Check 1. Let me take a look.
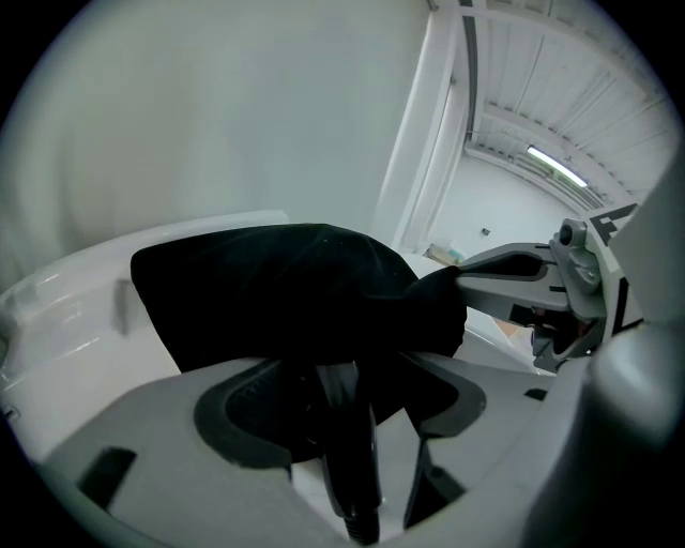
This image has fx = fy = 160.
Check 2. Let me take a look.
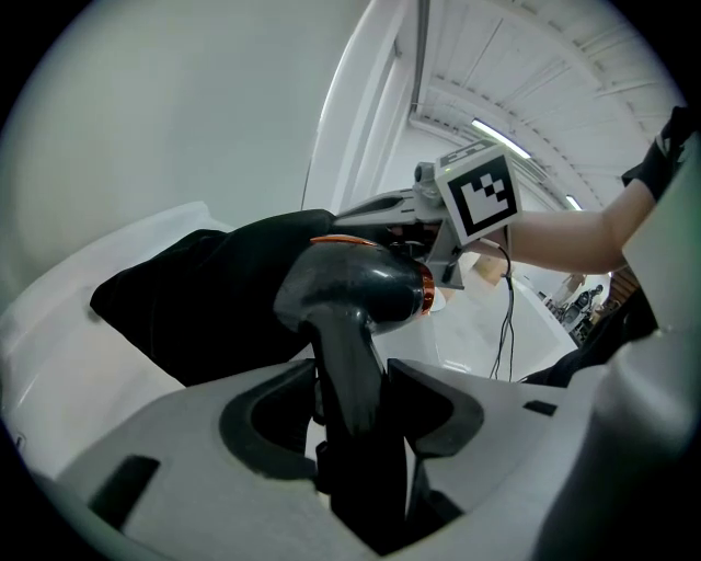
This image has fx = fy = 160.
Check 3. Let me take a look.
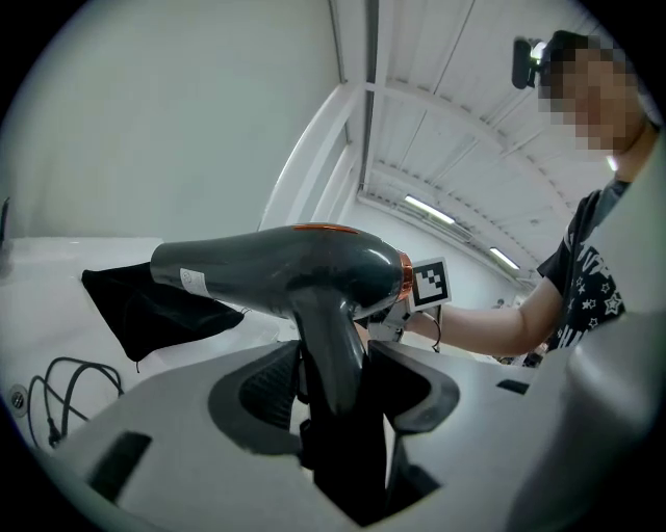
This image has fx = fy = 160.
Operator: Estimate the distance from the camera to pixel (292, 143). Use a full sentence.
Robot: Looking through the camera, pixel (292, 143) is about 102.3 cm away.
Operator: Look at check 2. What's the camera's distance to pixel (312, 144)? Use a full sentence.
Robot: Relative to the camera, pixel (312, 144) sits at a depth of 79.4 cm.
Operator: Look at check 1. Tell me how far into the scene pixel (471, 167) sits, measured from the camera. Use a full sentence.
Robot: The camera is separated from pixel (471, 167) by 254.4 cm.
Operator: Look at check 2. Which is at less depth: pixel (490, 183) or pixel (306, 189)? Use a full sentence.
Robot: Between pixel (490, 183) and pixel (306, 189), the lens is nearest to pixel (490, 183).
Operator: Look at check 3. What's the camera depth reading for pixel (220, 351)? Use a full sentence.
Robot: Relative to the camera, pixel (220, 351) sits at a depth of 21.7 cm.
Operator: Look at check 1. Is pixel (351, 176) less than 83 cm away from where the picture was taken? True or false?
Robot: true
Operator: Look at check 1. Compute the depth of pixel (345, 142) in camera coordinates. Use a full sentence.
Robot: Measured from the camera, pixel (345, 142) is 50.7 cm away.
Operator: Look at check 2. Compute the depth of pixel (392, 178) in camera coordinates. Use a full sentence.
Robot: The camera depth at pixel (392, 178) is 335.8 cm.
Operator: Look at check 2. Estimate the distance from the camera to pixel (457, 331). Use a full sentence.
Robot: Seen from the camera, pixel (457, 331) lies at a depth of 162.3 cm.
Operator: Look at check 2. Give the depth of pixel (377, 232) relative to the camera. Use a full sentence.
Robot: The depth of pixel (377, 232) is 16.2 cm.
